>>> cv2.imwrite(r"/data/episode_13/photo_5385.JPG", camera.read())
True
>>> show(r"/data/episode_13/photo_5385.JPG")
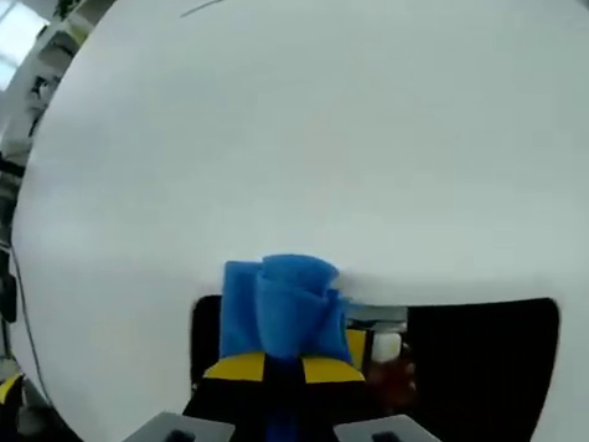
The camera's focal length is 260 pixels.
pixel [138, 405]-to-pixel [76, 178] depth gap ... 85 millimetres
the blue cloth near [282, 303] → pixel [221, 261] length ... 68 millimetres
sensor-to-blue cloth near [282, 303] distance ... 100 millimetres
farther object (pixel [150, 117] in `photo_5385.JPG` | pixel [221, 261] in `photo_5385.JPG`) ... pixel [150, 117] in `photo_5385.JPG`
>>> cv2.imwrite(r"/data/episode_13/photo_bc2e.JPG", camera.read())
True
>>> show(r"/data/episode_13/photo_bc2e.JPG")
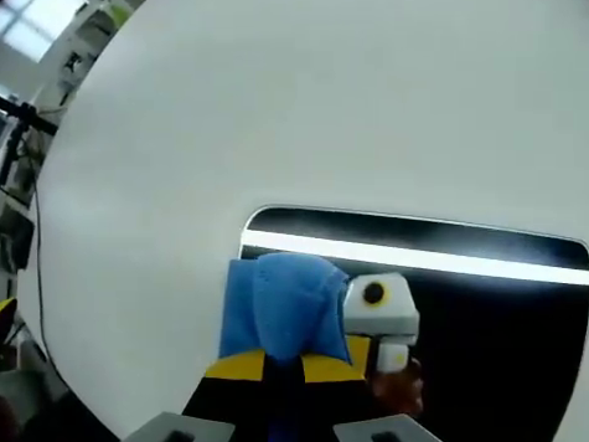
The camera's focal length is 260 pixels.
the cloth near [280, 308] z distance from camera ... 99 millimetres
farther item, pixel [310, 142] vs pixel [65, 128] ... pixel [65, 128]
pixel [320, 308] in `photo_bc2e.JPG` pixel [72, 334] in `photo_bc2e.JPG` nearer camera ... pixel [320, 308] in `photo_bc2e.JPG`
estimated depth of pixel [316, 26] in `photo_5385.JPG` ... 179 millimetres
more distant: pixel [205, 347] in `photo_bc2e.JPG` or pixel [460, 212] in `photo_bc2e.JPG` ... pixel [205, 347] in `photo_bc2e.JPG`
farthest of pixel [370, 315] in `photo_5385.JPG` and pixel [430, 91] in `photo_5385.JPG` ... pixel [430, 91] in `photo_5385.JPG`
